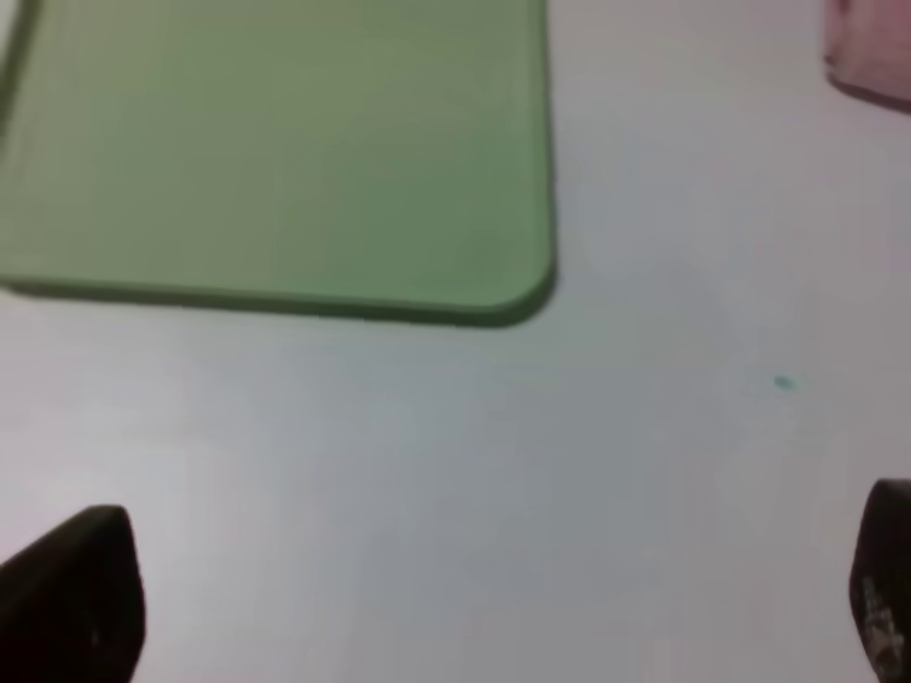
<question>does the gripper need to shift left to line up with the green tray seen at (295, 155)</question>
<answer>Yes</answer>
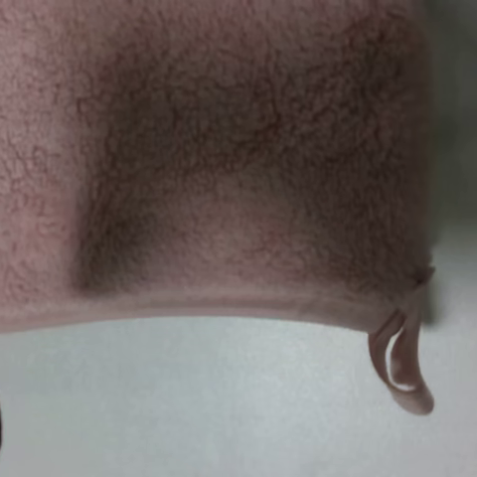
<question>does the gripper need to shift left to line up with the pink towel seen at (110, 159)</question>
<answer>Yes</answer>
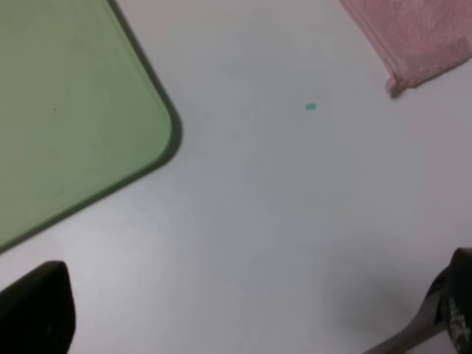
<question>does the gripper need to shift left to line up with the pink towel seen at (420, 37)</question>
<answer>No</answer>
